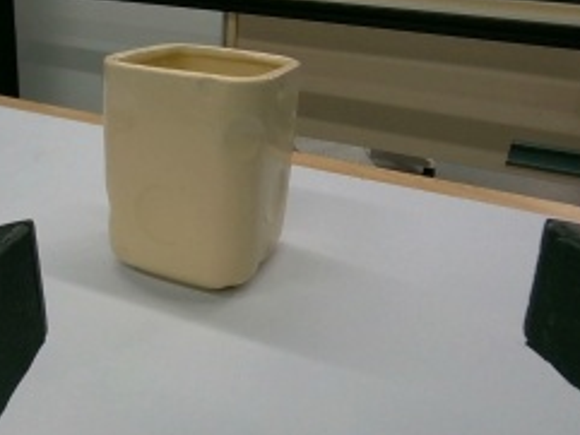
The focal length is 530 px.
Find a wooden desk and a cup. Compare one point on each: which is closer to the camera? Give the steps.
Wooden desk: at (501, 73), depth ≈ 124.7 cm
Cup: at (200, 164), depth ≈ 23.0 cm
Depths: 23.0 < 124.7
Closer: cup
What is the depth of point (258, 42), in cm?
145.9
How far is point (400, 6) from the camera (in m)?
1.170
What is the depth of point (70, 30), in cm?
168.7
